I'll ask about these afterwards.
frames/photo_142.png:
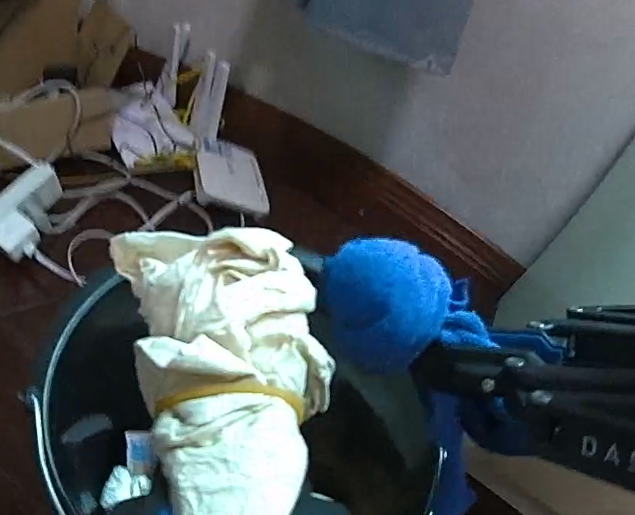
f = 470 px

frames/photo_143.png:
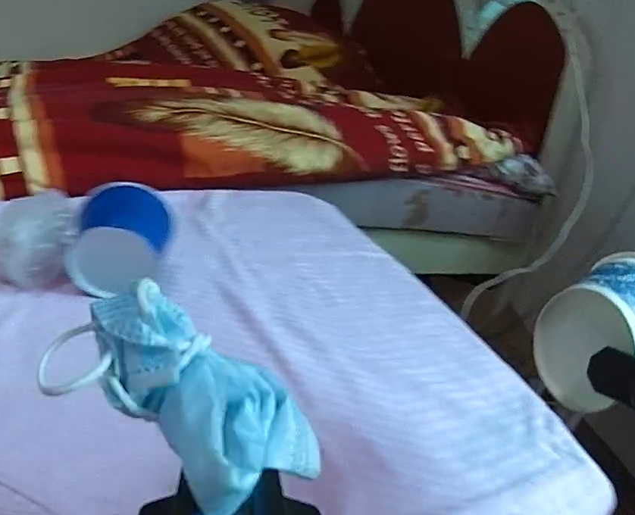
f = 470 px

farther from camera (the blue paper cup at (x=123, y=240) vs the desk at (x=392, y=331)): desk
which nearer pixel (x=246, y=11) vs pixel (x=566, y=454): pixel (x=566, y=454)
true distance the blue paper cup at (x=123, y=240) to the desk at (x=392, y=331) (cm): 21.9
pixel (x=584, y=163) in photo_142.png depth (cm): 62.0
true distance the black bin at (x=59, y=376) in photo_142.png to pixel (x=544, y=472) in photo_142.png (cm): 51.2
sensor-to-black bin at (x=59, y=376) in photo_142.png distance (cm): 21.2
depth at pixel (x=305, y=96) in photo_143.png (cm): 99.8
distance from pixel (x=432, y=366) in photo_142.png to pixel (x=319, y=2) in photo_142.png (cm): 46.9
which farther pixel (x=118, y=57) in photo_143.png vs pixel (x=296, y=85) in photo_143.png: pixel (x=118, y=57) in photo_143.png
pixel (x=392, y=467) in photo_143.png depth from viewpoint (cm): 24.2
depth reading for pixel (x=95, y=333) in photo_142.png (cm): 25.5
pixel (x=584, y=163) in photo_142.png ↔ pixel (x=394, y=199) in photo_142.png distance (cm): 33.4
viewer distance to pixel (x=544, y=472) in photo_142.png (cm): 45.8
